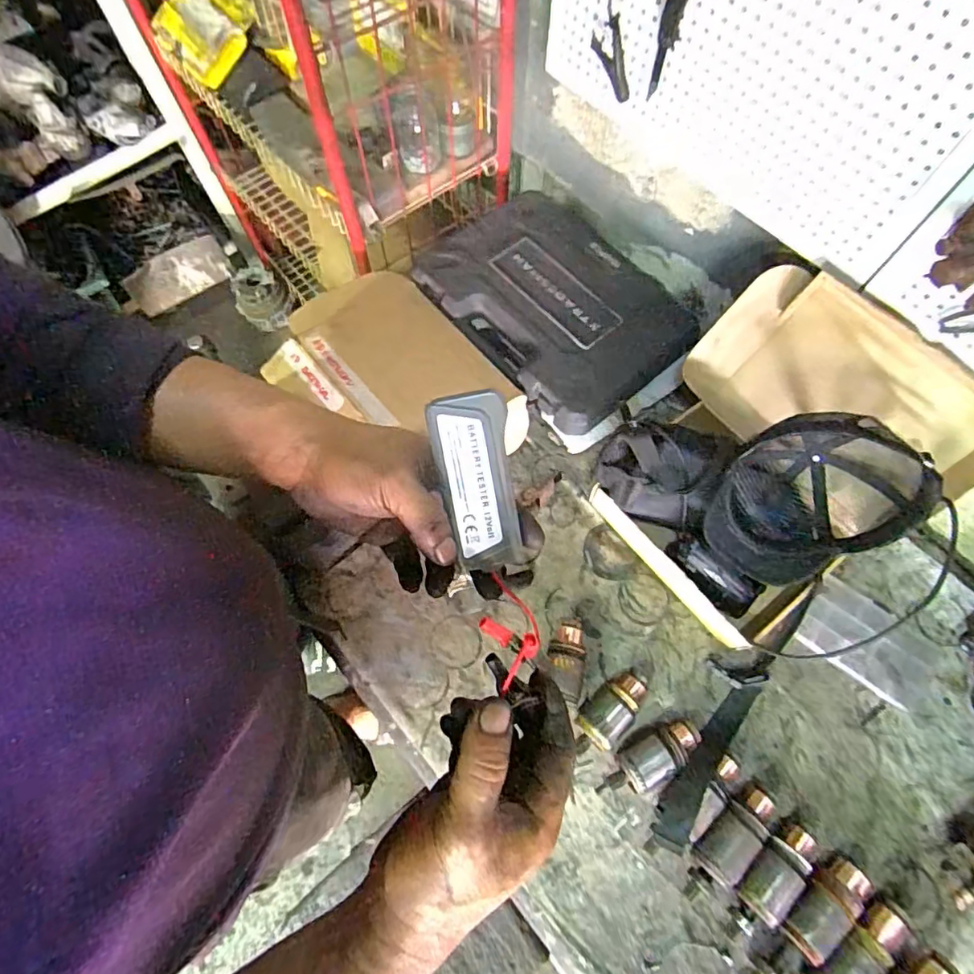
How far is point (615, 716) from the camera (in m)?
0.667
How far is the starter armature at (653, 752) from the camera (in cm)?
66.8
